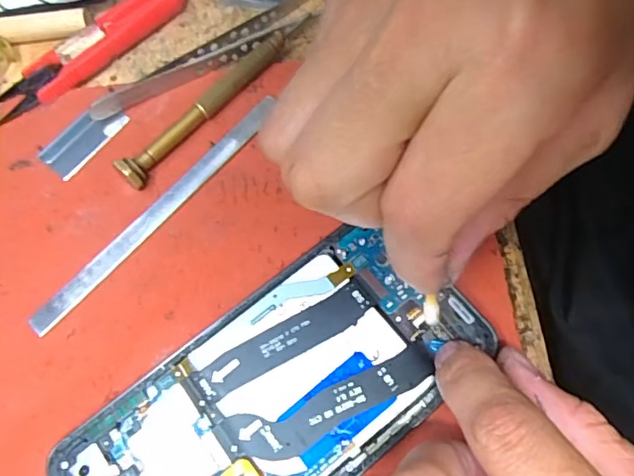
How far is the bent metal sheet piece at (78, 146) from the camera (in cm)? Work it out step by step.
Edge pixels: (58, 176), (123, 113)
Actual size parallel to the image plane: about 3.9 cm
Size in pixels = sqrt((123 - 58)^2 + (176 - 113)^2) = 91 px
Focal length: about 530 px
Depth = focal length * actual size / size in pixels = 530 * 3.9 / 91 = 22.7 cm
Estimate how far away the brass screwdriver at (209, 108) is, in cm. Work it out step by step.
Edge pixels: (118, 172), (312, 16)
Actual size parallel to the image plane: about 10.6 cm
Size in pixels = sqrt((312 - 118)^2 + (172 - 16)^2) = 249 px
Depth = focal length * actual size / size in pixels = 530 * 10.6 / 249 = 22.6 cm
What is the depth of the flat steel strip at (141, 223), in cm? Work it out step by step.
Edge pixels: (31, 330), (273, 102)
Actual size parallel to the image plane: about 13.3 cm
Size in pixels = sqrt((273 - 31)^2 + (330 - 102)^2) = 332 px
Depth = focal length * actual size / size in pixels = 530 * 13.3 / 332 = 21.2 cm
